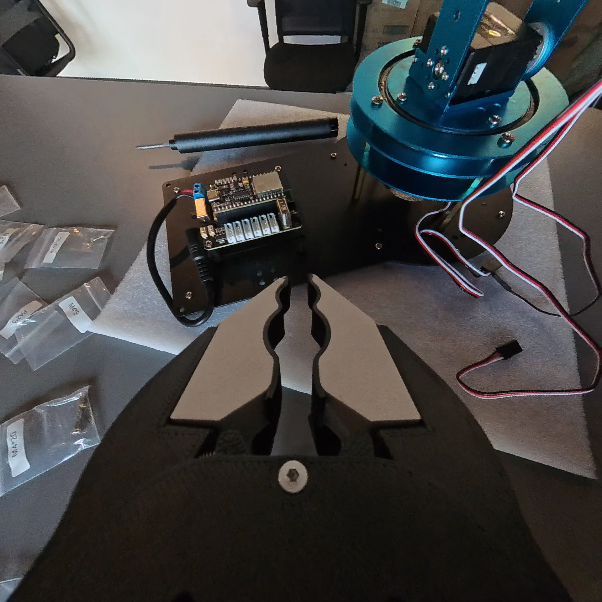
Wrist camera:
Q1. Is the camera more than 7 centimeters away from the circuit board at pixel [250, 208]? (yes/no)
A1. Yes

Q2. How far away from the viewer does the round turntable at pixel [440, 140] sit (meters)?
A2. I'd say 0.13 meters.

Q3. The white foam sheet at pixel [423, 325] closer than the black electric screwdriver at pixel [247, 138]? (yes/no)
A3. Yes

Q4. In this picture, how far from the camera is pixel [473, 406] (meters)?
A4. 0.15 meters.

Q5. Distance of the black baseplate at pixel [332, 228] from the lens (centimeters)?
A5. I'd estimate 20 centimeters.

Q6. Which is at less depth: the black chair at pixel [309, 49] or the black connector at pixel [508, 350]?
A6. The black connector.

